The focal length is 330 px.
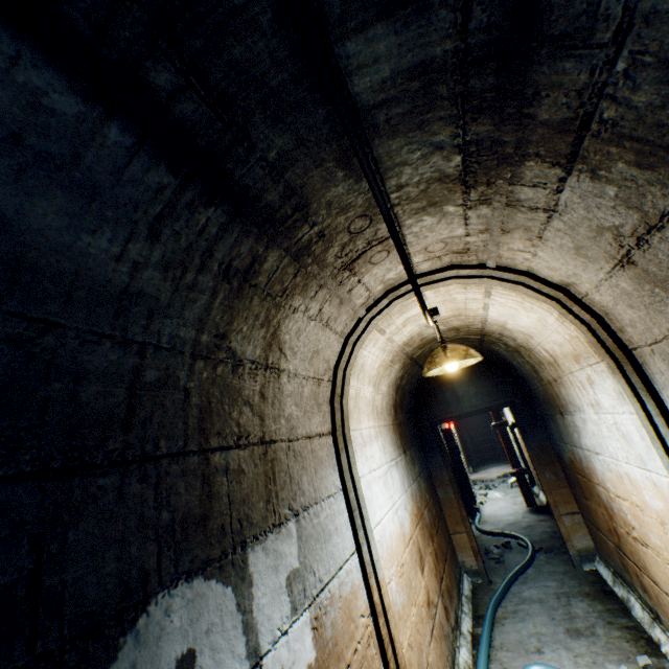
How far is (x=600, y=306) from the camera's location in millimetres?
1686

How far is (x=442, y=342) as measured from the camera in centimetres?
272

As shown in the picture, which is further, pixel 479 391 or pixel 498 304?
pixel 479 391

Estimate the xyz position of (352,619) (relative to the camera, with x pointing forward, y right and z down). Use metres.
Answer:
(1.66, 0.09, 1.41)

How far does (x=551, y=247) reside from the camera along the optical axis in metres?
1.57

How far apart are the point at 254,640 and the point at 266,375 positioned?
91 cm

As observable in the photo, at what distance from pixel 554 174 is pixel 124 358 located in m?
1.49

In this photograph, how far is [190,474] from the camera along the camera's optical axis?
1.06 meters

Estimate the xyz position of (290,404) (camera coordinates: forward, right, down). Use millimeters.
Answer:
(1717, -228, 357)

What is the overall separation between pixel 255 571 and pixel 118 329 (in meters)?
0.95

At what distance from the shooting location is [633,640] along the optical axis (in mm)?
2930

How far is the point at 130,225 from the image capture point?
2.79 feet

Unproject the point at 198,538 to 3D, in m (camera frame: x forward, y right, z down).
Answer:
(1.01, -0.41, 0.62)

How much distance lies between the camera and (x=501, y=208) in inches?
56.1

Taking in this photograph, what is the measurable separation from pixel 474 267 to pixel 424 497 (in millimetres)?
3230

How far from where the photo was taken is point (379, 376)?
10.9ft

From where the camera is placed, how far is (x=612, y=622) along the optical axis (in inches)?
126

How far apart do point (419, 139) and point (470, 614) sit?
16.1 feet

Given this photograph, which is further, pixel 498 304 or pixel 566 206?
pixel 498 304

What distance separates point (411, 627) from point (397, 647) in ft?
1.80

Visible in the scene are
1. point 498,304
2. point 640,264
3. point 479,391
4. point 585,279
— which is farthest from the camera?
point 479,391

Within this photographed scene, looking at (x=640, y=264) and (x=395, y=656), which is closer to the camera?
(x=640, y=264)

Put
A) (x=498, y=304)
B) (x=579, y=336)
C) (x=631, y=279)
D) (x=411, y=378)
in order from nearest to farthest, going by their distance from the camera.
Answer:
(x=631, y=279) → (x=579, y=336) → (x=498, y=304) → (x=411, y=378)
